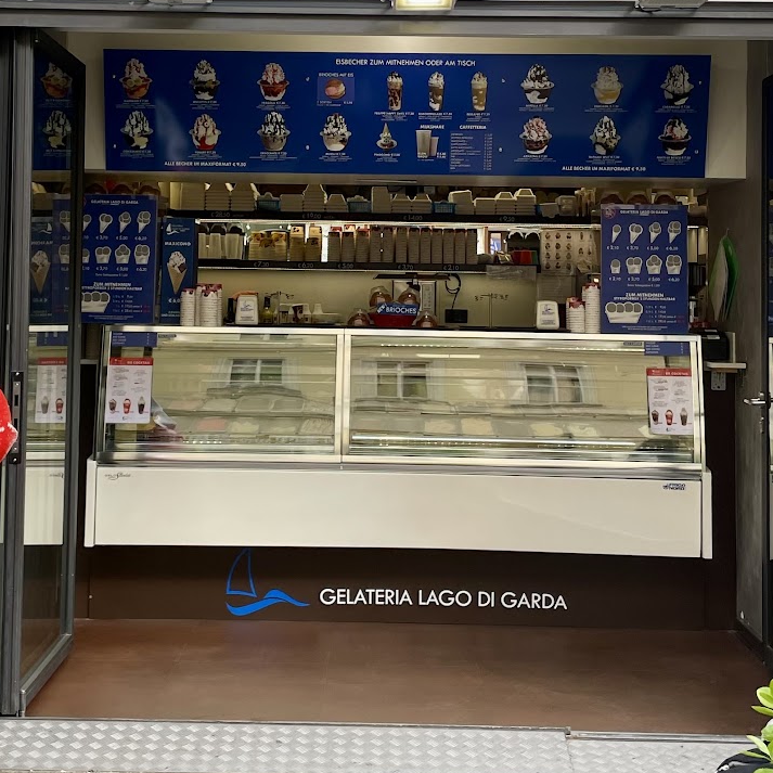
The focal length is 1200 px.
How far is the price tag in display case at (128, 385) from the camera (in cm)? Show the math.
Opposite edges: (130, 352), (128, 425)
Actual size ≈ 35.9 cm
Size in the image = √((130 - 128)² + (425 - 352)²) = 73 px
Depth = focal length · actual size / size in the image = 1200 · 35.9 / 73 = 590.1 cm
